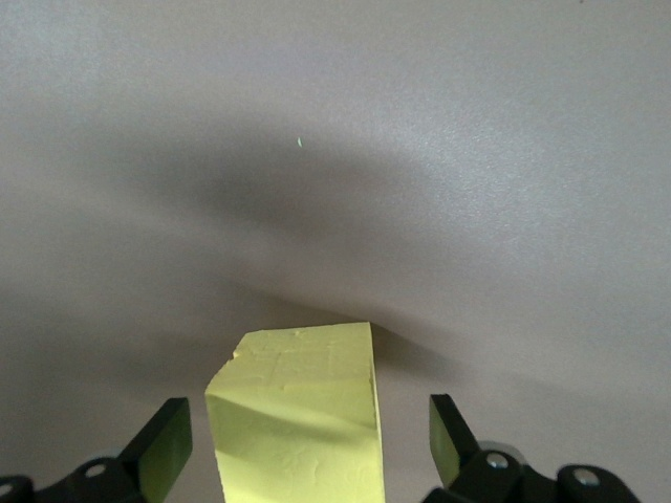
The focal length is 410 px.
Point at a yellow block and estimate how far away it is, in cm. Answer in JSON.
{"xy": [291, 403], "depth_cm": 14.1}
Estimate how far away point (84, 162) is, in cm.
19.1
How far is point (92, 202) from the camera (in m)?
0.195
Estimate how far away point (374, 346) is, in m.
0.197
